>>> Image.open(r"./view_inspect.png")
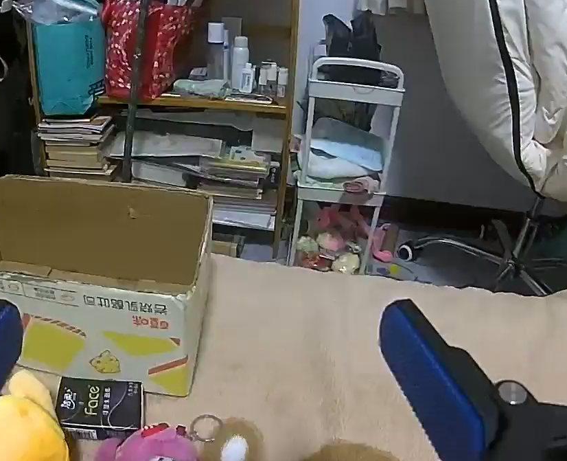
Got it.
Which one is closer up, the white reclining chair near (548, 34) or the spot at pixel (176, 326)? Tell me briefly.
the spot at pixel (176, 326)
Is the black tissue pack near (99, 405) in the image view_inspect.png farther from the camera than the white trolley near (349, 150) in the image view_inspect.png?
no
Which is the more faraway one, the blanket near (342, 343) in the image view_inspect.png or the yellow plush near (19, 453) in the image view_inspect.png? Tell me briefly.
The blanket, I'd say.
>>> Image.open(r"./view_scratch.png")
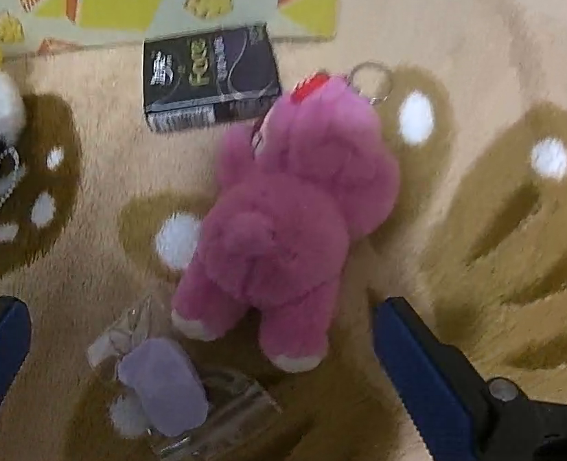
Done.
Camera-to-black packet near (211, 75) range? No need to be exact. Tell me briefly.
Close to 18 cm.
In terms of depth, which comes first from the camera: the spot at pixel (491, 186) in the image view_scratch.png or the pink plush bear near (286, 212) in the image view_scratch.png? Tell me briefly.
the pink plush bear near (286, 212) in the image view_scratch.png
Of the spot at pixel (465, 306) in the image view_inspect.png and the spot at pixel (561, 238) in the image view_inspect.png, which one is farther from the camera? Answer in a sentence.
It would be the spot at pixel (561, 238) in the image view_inspect.png.
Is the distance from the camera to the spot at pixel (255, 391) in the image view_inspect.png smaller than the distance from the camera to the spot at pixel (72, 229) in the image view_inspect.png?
yes
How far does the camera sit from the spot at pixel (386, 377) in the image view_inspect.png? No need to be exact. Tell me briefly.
36 cm from the camera.
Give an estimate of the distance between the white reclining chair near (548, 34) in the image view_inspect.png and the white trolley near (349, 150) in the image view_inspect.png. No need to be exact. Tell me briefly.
It's about 53 cm.
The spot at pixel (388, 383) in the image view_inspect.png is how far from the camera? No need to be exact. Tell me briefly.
Its depth is about 35 cm.
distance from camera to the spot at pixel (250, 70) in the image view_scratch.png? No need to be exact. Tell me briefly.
Approximately 18 cm.
